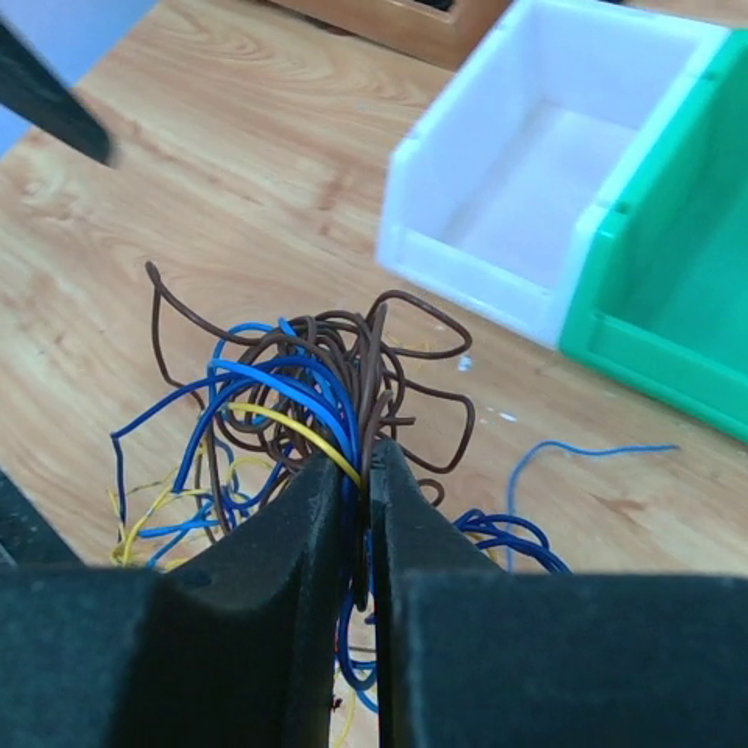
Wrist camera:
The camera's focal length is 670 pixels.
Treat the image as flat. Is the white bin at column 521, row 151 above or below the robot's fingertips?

above

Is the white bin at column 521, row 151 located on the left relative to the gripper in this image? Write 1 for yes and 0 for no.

0

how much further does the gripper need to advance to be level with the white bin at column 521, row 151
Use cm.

31

